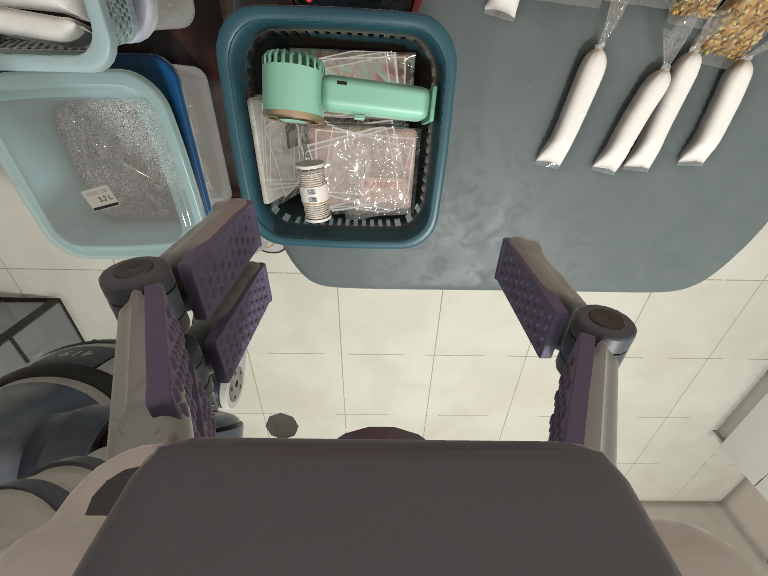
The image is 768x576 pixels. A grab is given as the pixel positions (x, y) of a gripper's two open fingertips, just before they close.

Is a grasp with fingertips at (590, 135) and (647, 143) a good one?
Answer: No

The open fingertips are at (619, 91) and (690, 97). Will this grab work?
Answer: Yes

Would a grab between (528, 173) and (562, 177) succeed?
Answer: No

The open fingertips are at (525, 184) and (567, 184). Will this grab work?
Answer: No

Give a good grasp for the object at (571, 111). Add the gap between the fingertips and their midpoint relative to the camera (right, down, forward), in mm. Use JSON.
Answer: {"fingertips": [[550, 109], [588, 115]], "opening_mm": 47, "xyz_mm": [224, -212, 425]}

